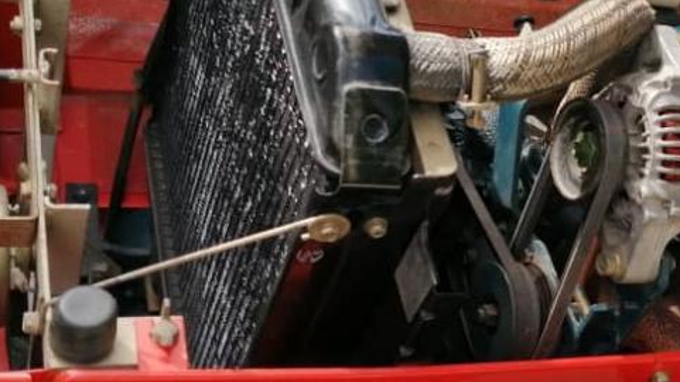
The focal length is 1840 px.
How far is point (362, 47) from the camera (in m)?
1.143
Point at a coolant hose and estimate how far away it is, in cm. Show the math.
Pixel: (528, 51)
Edges: (409, 84), (652, 20)
Span in the image = √((652 - 409)² + (84 - 20)²) = 251 px
Actual span ≈ 16.8 cm
Distance = focal length · actual span / span in the image = 1840 · 16.8 / 251 = 123.2 cm
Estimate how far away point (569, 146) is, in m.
1.276
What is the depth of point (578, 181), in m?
1.260
